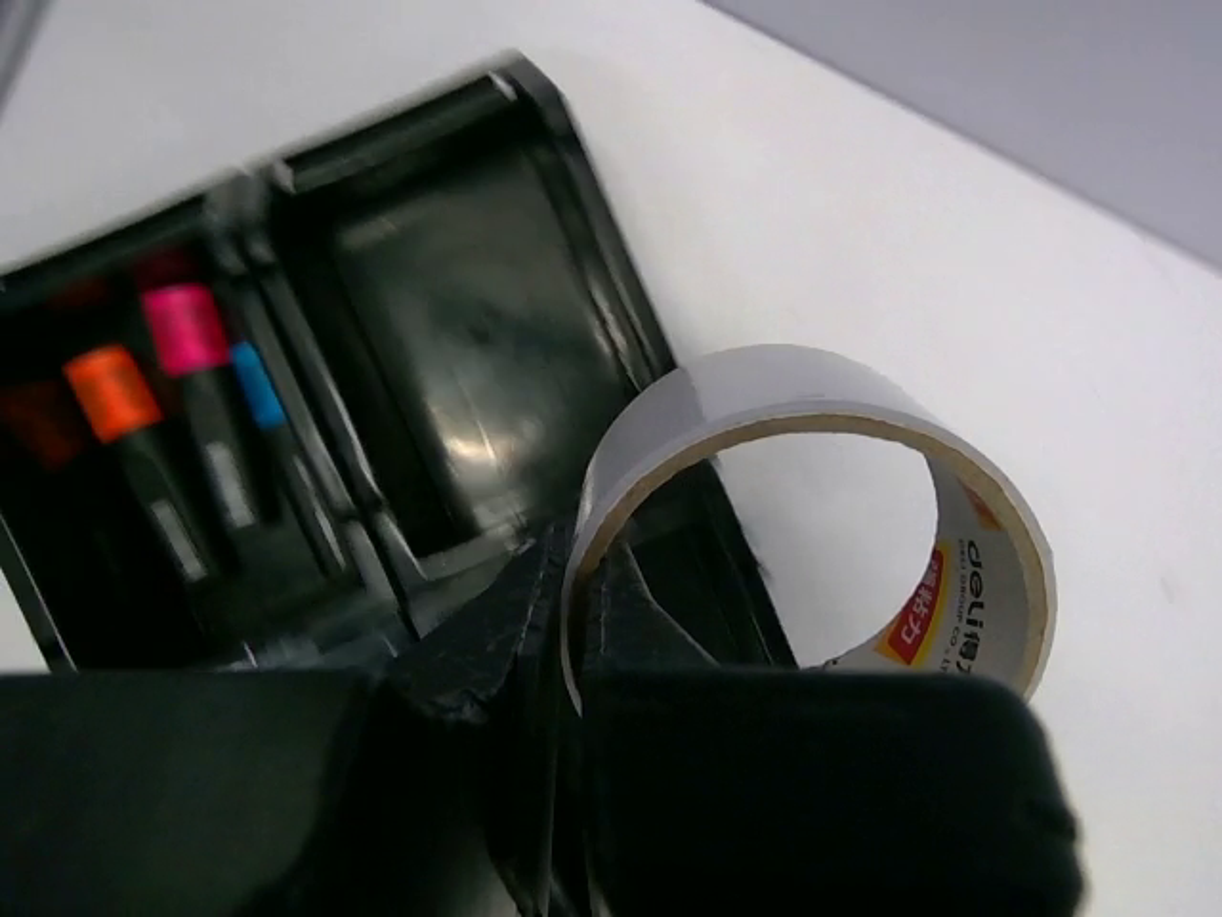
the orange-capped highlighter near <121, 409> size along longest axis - 4.1 inches
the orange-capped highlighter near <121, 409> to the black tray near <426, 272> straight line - 5.4 inches
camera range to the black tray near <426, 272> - 12.9 inches
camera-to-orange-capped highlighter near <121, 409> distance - 12.0 inches
